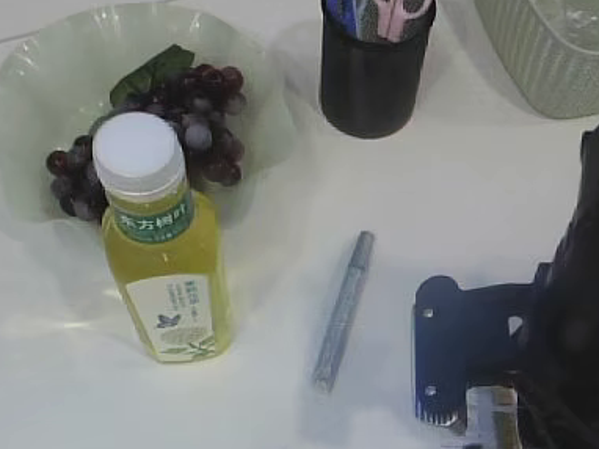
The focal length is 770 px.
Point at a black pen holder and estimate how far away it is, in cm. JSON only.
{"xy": [378, 73], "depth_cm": 55.9}
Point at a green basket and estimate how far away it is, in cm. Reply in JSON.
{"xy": [593, 22], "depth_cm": 68.6}
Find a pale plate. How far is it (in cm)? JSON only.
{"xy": [22, 94], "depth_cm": 55.3}
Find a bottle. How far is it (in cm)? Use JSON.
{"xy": [162, 251], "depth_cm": 40.6}
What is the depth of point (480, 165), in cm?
62.5
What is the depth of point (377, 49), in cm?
53.7
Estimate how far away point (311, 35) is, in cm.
66.9
